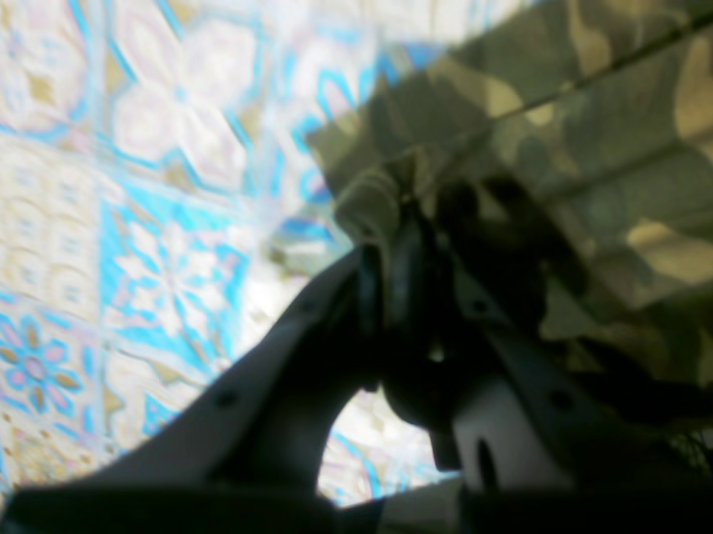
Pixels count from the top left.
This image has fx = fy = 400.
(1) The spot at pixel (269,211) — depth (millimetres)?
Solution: 178 mm
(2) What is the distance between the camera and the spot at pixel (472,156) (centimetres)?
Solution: 13 cm
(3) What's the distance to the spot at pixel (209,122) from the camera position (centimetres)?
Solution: 18 cm
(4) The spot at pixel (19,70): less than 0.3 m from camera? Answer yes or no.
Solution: yes
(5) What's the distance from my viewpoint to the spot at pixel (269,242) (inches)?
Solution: 7 in
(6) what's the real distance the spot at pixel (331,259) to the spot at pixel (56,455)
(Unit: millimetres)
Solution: 260 mm
